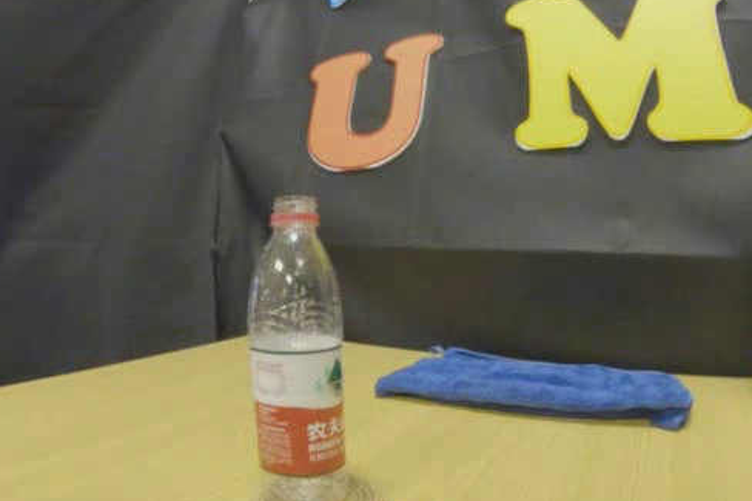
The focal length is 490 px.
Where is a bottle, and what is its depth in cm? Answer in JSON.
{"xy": [292, 293], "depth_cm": 27.1}
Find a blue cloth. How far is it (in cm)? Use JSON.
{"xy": [456, 378], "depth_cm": 56.5}
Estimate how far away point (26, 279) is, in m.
0.834
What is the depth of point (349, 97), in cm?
88.3
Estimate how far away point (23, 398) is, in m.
0.465
